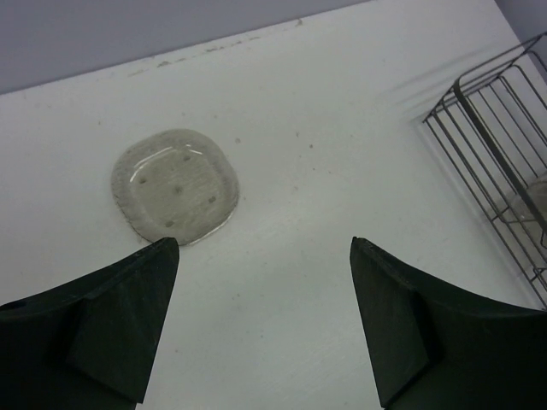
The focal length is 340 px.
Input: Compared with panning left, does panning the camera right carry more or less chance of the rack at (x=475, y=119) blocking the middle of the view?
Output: More
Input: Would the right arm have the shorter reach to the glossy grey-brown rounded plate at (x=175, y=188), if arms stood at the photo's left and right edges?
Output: No
